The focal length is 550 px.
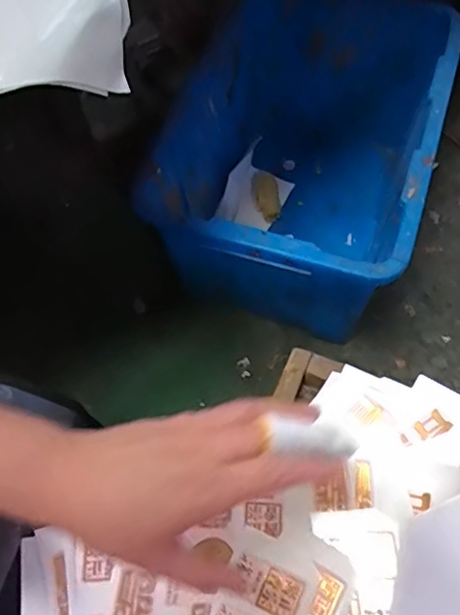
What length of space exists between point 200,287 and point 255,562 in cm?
57.0

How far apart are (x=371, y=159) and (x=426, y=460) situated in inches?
31.43

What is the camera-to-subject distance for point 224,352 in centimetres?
107.5

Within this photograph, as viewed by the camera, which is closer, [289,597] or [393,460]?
[289,597]

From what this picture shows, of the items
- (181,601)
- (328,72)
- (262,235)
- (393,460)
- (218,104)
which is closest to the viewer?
(181,601)

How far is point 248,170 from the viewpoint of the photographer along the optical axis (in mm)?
1086

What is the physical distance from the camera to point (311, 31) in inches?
40.16

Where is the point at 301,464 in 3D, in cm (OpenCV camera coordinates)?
(4.1, 9.0, 31.3)

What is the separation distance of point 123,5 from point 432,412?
423 mm

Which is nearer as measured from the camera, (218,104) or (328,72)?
(218,104)

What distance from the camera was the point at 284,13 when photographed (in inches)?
41.95

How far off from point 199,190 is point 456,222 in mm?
527

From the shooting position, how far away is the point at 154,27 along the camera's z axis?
127.9 cm

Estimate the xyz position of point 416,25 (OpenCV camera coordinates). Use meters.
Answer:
(0.360, -0.543, 1.053)

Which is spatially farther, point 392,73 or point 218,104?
point 392,73

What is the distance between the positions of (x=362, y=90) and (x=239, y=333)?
550mm

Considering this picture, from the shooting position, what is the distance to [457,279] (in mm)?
1030

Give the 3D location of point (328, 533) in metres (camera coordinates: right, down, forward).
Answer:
(0.082, 0.188, 0.455)

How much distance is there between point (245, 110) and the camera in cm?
105.5

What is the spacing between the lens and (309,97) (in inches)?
42.54

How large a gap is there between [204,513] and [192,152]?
2.212 ft

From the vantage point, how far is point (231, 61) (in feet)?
3.07

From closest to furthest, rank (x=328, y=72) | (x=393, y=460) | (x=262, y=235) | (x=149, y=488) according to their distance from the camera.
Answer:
(x=149, y=488) < (x=393, y=460) < (x=262, y=235) < (x=328, y=72)
